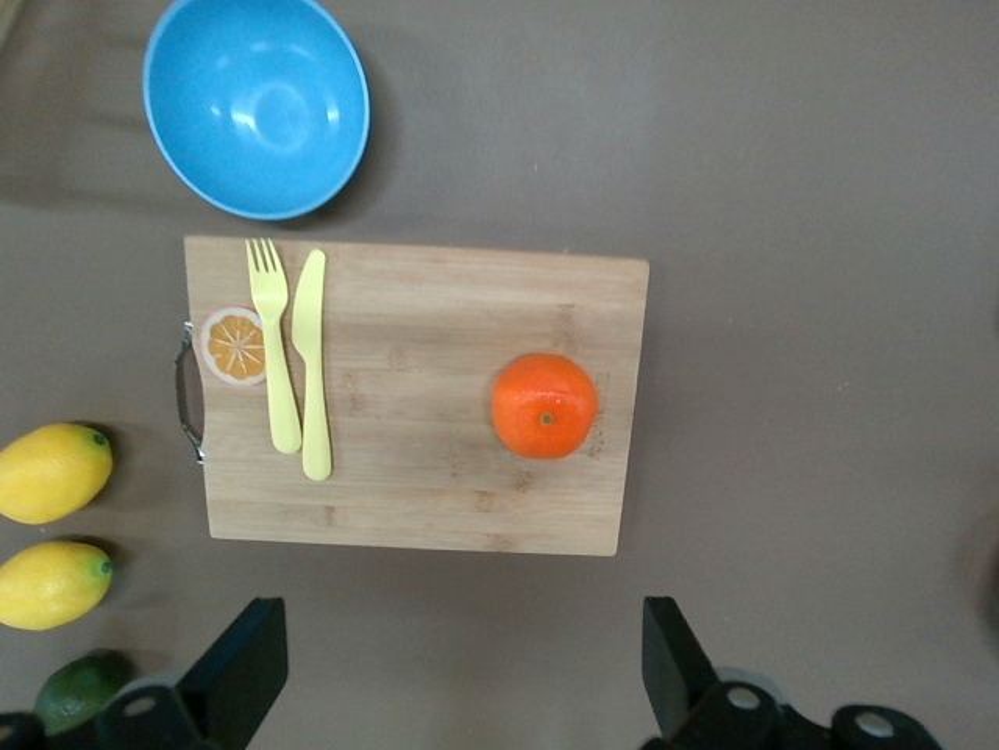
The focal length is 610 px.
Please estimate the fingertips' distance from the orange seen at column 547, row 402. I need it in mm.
roughly 239 mm
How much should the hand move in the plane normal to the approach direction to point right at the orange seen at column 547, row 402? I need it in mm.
38 mm right and 28 mm up
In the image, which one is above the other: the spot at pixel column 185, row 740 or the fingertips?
the fingertips
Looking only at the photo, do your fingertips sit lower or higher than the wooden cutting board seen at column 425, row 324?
lower
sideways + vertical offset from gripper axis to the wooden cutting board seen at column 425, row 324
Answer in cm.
4.7 cm left and 7.9 cm up
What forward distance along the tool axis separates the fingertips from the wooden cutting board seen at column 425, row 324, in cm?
roughly 28.1 cm
